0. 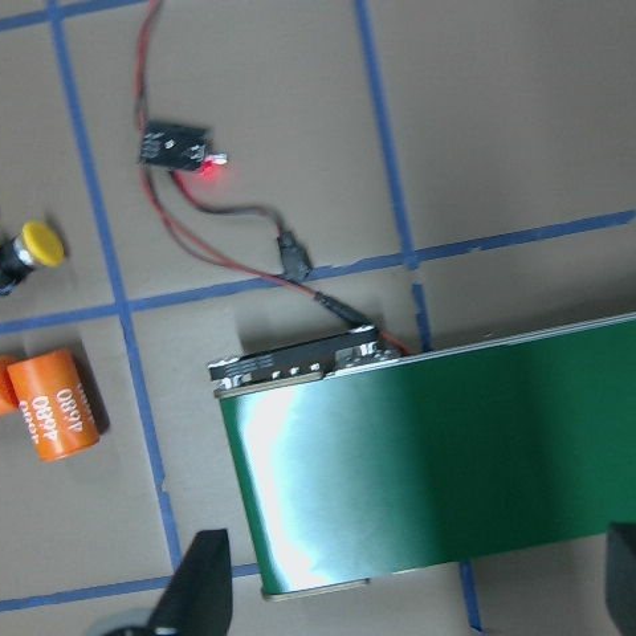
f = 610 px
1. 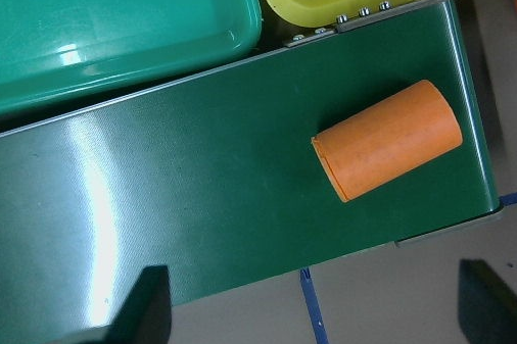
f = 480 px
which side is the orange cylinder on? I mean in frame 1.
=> right
